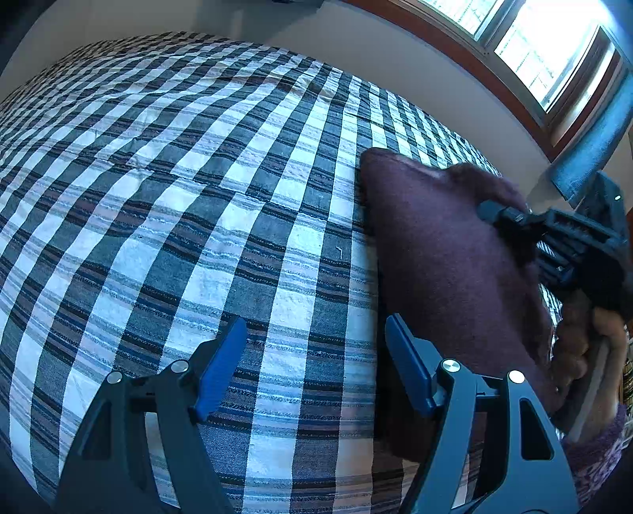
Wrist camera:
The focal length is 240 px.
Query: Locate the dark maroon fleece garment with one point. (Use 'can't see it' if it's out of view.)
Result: (447, 253)
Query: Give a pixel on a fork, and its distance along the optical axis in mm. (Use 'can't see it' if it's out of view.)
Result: can't see it
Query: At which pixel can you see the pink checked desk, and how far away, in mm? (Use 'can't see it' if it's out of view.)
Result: can't see it
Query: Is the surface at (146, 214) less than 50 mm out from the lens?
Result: Nope.
